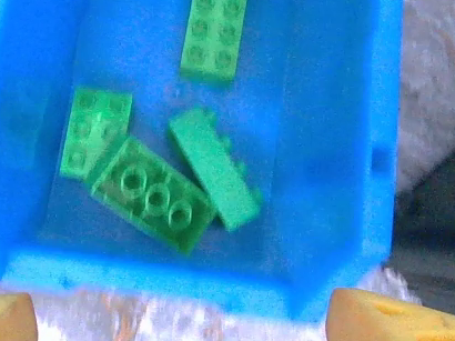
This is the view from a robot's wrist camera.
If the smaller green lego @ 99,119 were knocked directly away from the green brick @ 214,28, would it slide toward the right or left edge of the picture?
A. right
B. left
B.
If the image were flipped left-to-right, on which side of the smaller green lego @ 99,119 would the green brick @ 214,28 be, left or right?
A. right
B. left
B.
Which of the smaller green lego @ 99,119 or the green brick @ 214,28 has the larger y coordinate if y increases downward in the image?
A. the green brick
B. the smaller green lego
B.
